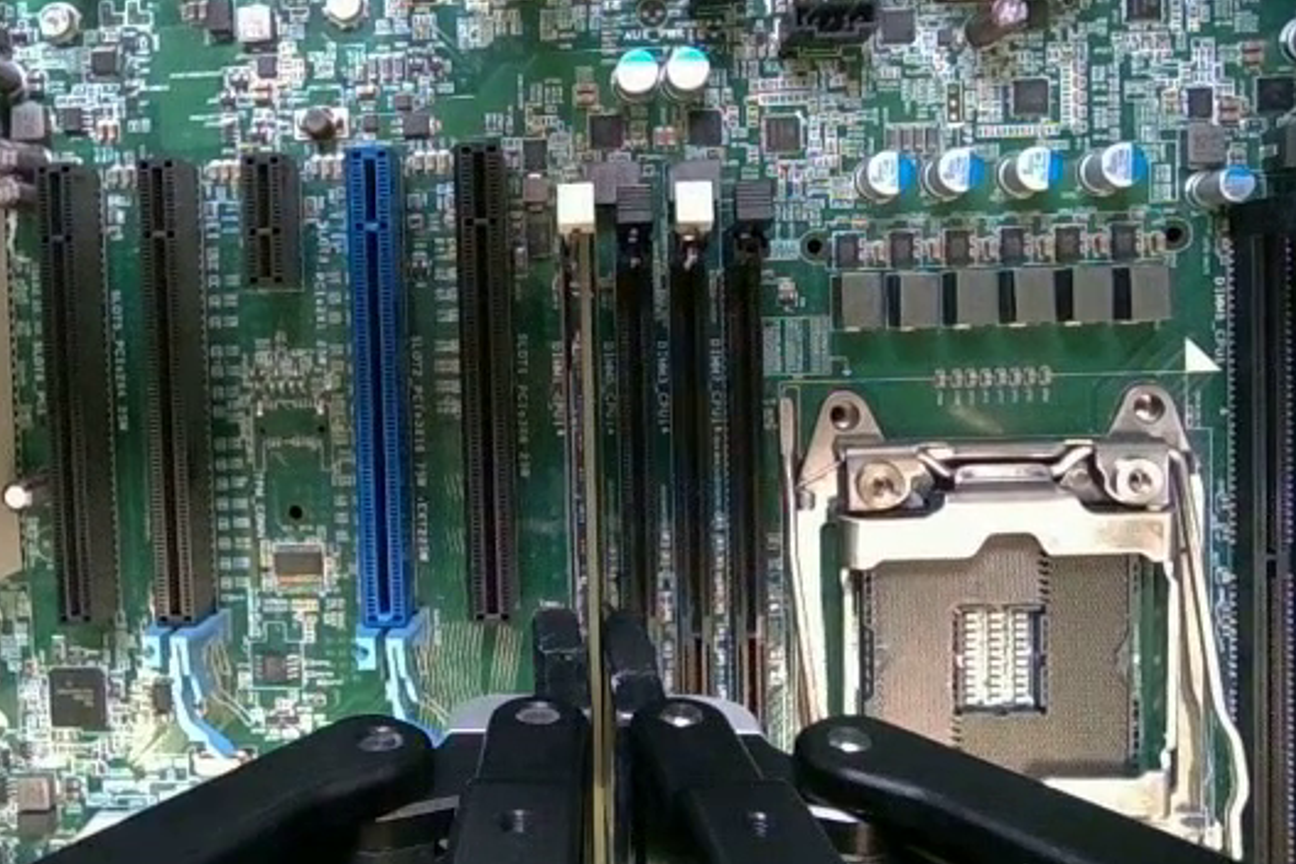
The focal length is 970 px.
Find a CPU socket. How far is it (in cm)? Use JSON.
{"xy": [1007, 612], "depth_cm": 18.1}
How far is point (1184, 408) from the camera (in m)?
0.180
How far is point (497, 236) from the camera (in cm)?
18.2
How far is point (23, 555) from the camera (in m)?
0.196
